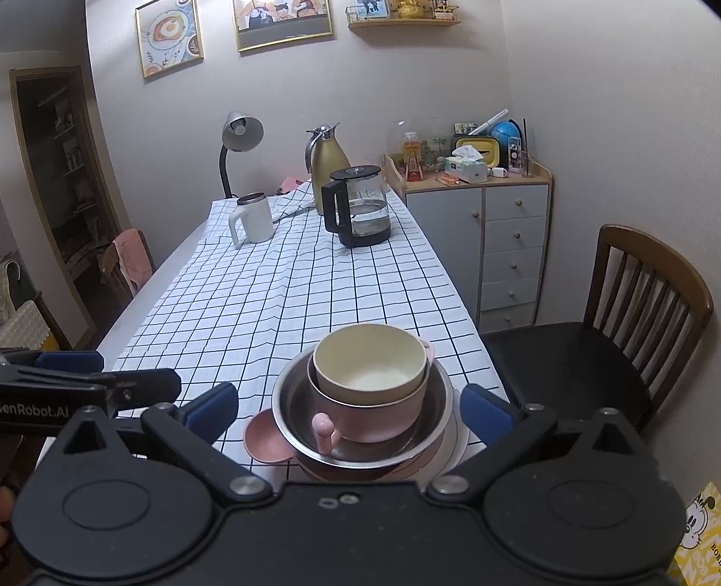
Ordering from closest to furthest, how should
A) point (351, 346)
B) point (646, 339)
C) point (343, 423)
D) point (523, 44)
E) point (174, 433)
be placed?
1. point (174, 433)
2. point (343, 423)
3. point (351, 346)
4. point (646, 339)
5. point (523, 44)

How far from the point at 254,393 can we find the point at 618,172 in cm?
108.1

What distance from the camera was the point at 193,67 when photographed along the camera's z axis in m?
1.102

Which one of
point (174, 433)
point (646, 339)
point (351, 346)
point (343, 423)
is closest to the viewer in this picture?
point (174, 433)

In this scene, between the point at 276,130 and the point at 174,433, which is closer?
the point at 174,433

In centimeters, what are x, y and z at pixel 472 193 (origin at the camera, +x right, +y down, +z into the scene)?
(40.0, -35.8, 115.6)

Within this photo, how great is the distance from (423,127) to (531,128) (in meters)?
0.462

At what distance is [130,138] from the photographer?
1212 millimetres

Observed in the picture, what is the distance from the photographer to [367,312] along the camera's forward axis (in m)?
0.611

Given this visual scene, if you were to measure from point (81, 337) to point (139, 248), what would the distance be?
127.4 cm

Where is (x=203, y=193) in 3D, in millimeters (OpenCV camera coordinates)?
(-702, -455, 1397)

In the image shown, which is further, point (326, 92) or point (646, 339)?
point (326, 92)

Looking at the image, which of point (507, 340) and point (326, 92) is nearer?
point (507, 340)

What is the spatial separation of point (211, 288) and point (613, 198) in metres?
1.162

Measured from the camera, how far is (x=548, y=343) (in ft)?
2.939

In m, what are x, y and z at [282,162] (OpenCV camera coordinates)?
(-0.329, -0.560, 1.374)

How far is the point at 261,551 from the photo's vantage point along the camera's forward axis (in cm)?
3.9

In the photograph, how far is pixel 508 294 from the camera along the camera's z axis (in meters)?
1.396

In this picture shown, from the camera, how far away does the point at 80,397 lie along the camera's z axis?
0.102 meters

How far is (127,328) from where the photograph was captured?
670mm

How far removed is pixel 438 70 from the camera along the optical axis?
1208mm

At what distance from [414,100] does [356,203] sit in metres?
0.799

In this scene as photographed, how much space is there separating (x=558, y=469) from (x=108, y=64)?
1870 millimetres
